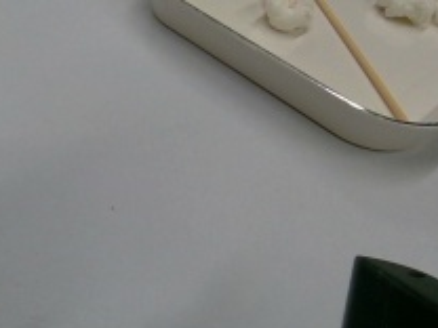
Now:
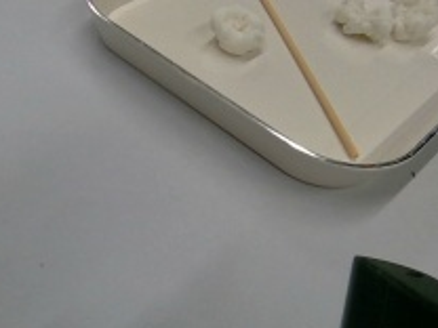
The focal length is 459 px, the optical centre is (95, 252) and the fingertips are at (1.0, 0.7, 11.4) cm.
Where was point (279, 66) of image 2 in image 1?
[325, 42]
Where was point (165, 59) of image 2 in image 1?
[222, 26]
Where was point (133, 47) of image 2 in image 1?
[190, 16]
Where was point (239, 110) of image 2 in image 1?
[296, 72]
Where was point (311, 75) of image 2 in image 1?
[357, 51]
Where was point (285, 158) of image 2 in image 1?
[340, 120]
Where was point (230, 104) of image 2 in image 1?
[287, 66]
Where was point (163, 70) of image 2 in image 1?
[219, 38]
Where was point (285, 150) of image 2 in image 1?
[342, 110]
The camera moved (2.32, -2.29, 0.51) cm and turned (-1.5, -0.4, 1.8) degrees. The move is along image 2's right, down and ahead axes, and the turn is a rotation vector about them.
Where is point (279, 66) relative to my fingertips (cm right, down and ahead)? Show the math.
Match in image 1: (325, 42)
Lens distortion: small
Corrected for the turn = (325, 42) rotated by (1.5, 0.4, -1.8) degrees = (325, 19)
Disparity in y = 19 − 66 = -47 px
Pixels from centre = 19 − 252 = -233 px
Depth = (focal length × move down − pixels from centre × move ahead) / disparity = (459 × (-2.29) − (-233) × 0.51) / (-47) = (-1051.11 − (-118.83)) / (-47) = -932.28 / (-47) = 19.8 cm
Right of the camera = (x − centre x) × depth / focal length = (279 − 95) × 19.8 / 459 = 7.9 cm
Down from the camera = (y − centre y) × depth / focal length = (66 − 252) × 19.8 / 459 = -8.0 cm
From the fingertips = (right, down, depth) − fingertips = (7.9, -8.0, 19.8) − (1.0, 0.7, 11.4) = (6.9, -8.7, 8.4) cm
Would closing now pinch that exact spot? no
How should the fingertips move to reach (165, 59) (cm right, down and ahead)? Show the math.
Match in image 1: (222, 26)
Lens distortion: small
Corrected for the turn = (222, 26) rotated by (1.5, 0.4, -1.8) degrees = (220, 6)
Disparity in x = 220 − 165 = 55 px
Pixels from centre = 220 − 95 = 125 px
Depth = (focal length × move right − pixels from centre × move ahead) / disparity = (459 × 2.32 − 125 × 0.51) / 55 = (1064.88 − 63.75) / 55 = 1001.13 / 55 = 18.2 cm
Right of the camera = (x − centre x) × depth / focal length = (165 − 95) × 18.2 / 459 = 2.8 cm
Down from the camera = (y − centre y) × depth / focal length = (59 − 252) × 18.2 / 459 = -7.7 cm
From the fingertips = (right, down, depth) − fingertips = (2.8, -7.7, 18.2) − (1.0, 0.7, 11.4) = (1.8, -8.4, 6.8) cm
Would closing now pinch that exact spot? no
